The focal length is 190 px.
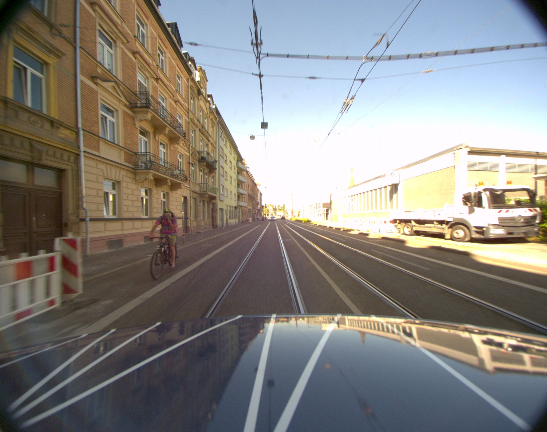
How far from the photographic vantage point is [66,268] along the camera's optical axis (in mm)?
3319

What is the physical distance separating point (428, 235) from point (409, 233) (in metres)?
1.40

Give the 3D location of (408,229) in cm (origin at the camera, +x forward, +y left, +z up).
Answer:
(1270, -887, -73)

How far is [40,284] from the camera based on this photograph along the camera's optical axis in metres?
2.96

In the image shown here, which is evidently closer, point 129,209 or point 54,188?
point 54,188

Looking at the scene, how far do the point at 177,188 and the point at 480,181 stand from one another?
21030 millimetres

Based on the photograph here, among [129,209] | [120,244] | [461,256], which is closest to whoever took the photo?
[461,256]

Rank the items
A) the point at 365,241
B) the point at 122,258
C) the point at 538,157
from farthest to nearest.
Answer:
the point at 538,157
the point at 365,241
the point at 122,258

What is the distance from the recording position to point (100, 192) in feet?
28.0

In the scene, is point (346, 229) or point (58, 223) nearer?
point (58, 223)

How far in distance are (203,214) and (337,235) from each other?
14.5 m

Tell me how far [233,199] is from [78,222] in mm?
29347

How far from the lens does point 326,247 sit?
9768 mm

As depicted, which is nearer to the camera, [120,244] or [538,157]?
[120,244]

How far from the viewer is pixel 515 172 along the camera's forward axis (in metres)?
13.4

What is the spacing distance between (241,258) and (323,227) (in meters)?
18.8

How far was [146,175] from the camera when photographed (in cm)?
1058

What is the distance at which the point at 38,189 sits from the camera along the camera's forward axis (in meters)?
6.51

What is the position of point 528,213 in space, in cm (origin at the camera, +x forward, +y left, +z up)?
(805, -1064, 20)

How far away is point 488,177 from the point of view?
510 inches

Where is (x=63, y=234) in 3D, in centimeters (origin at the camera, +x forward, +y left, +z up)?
(718, 788, -62)

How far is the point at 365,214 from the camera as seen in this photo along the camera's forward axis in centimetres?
2603

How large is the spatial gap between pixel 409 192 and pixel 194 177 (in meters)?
20.4
